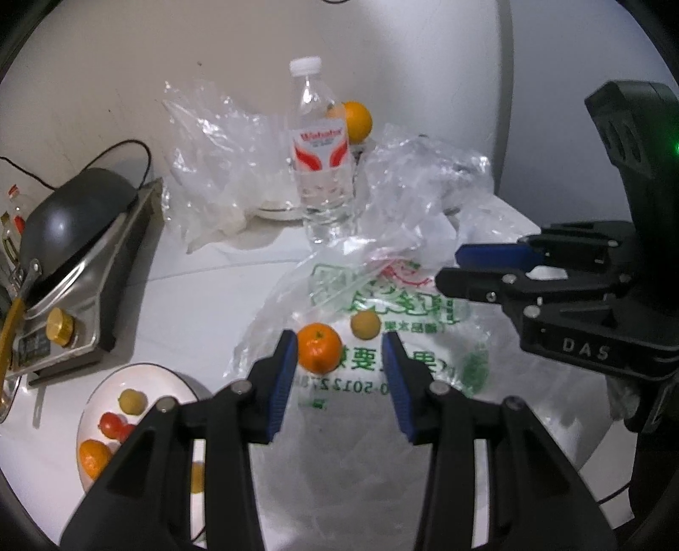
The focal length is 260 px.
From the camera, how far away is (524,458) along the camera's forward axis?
4.1cm

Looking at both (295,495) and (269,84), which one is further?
(269,84)

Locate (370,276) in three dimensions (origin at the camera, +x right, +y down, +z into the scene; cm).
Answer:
(3.1, 0.2, 24.4)

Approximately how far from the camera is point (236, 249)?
34.7 cm

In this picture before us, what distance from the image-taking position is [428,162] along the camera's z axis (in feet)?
0.746

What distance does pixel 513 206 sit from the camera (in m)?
0.525

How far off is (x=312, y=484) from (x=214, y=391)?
118mm

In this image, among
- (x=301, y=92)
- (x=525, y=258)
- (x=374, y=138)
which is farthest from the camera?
(x=374, y=138)

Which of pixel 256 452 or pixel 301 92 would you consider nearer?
pixel 256 452

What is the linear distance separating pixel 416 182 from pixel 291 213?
0.587 ft

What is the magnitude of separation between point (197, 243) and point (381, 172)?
292 millimetres

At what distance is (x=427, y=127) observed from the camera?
59.7 centimetres

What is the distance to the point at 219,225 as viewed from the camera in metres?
0.347

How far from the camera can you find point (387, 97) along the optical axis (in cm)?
51.8

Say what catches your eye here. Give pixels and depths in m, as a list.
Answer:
- tangerine [319,348]: 0.191 m

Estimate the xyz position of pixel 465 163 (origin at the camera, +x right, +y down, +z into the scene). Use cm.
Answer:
(12.7, -11.0, 21.9)

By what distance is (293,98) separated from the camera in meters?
0.214
